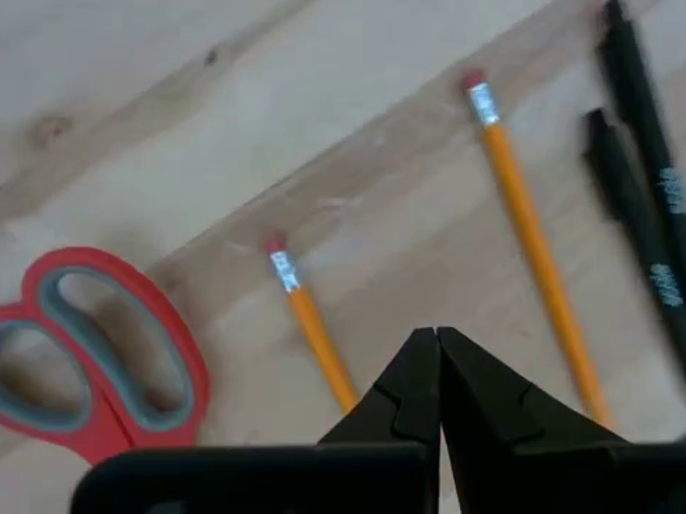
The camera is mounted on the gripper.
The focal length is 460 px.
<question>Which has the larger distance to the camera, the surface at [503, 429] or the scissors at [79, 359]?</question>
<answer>scissors at [79, 359]</answer>
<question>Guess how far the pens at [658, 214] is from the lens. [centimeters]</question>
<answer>17.0</answer>
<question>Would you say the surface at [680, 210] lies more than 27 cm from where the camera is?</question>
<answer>no</answer>
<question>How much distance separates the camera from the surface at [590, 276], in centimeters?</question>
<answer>17.6</answer>
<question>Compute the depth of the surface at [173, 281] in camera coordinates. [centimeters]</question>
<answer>16.9</answer>
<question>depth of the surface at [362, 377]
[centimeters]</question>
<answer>17.8</answer>
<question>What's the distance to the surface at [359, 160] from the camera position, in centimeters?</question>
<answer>16.5</answer>
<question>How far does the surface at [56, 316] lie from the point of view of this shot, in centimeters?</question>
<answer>16.1</answer>
